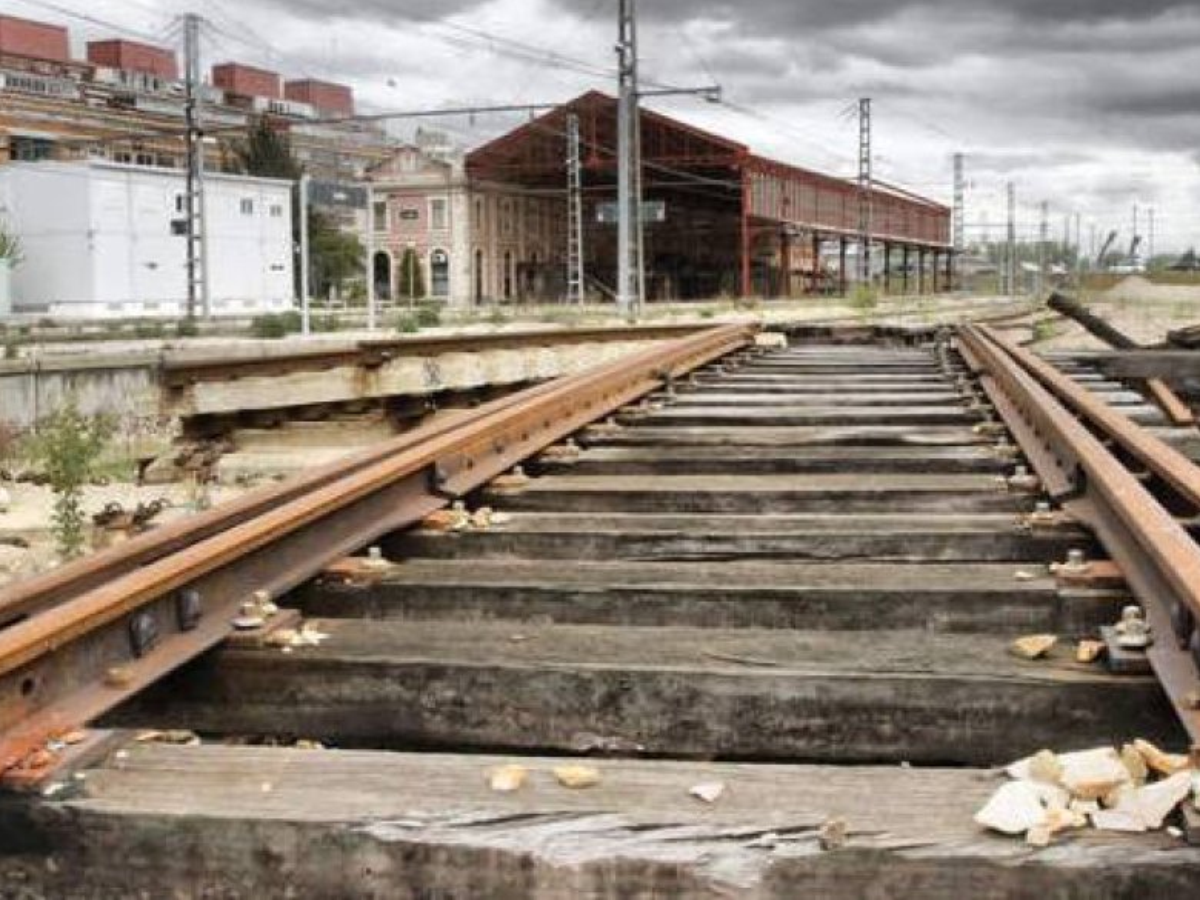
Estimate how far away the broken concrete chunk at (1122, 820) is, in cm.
189.3
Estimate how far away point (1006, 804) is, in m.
1.921
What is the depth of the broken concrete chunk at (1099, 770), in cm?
199.7
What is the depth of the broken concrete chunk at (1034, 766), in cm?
205.5
